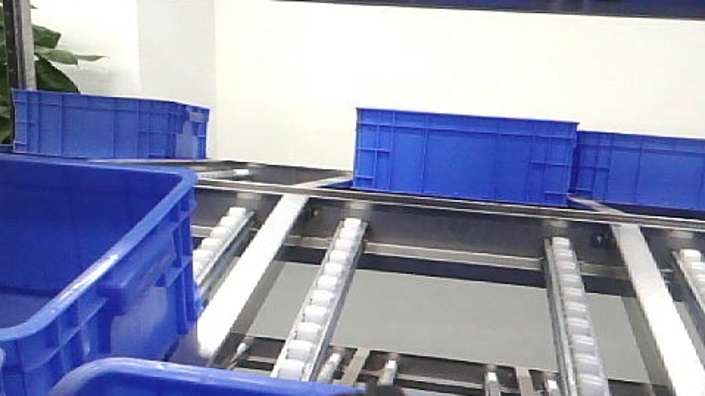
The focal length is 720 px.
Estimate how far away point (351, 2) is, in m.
2.000
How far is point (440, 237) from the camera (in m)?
1.091
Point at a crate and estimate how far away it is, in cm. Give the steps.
Position in the image: (418, 153)
Edge pixels: (357, 150), (570, 164)
Span in pixels = sqrt((570 - 357)^2 + (164 - 150)^2) = 213 px
Actual span: about 41.6 cm
Depth = focal length * actual span / span in pixels = 720 * 41.6 / 213 = 140.6 cm
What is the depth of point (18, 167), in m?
0.765
